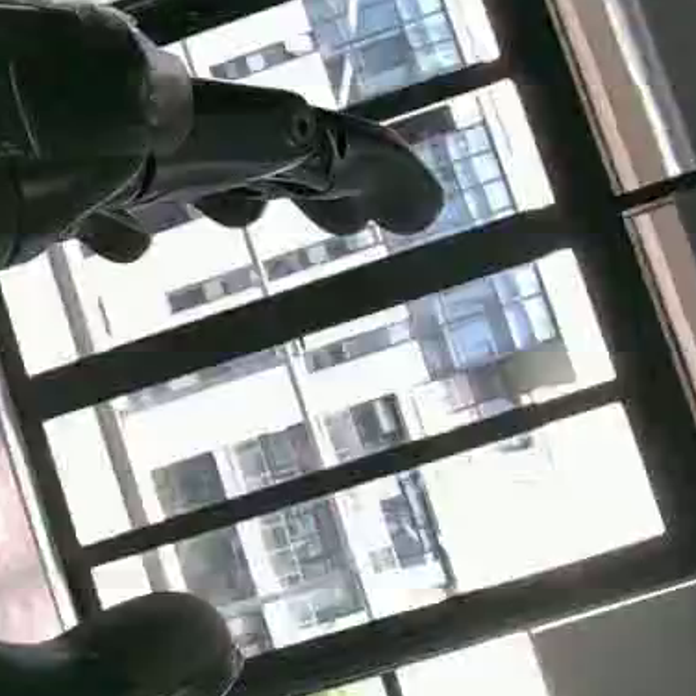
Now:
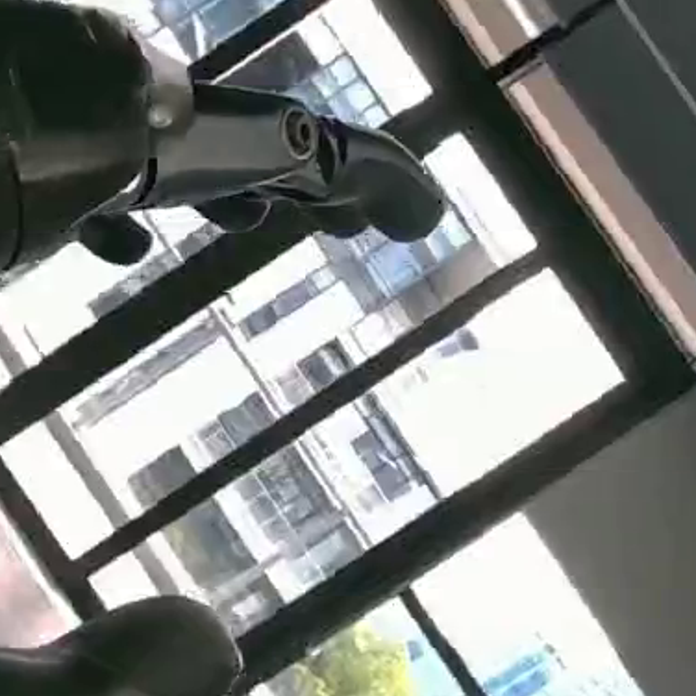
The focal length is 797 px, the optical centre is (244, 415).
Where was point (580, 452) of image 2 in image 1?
[600, 589]
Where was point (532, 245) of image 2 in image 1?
[610, 370]
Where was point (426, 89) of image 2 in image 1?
[550, 199]
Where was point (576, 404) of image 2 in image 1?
[613, 543]
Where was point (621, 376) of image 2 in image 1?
[663, 528]
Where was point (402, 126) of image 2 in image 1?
[519, 223]
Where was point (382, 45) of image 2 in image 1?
[521, 142]
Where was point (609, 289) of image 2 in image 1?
[677, 440]
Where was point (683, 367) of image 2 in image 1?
out of view
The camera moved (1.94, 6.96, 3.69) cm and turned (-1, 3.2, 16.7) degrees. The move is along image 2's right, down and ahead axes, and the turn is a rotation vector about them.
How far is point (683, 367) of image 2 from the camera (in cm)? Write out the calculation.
Match in image 1: out of view, so can't triangulate
Estimated depth ≈ 266.1 cm
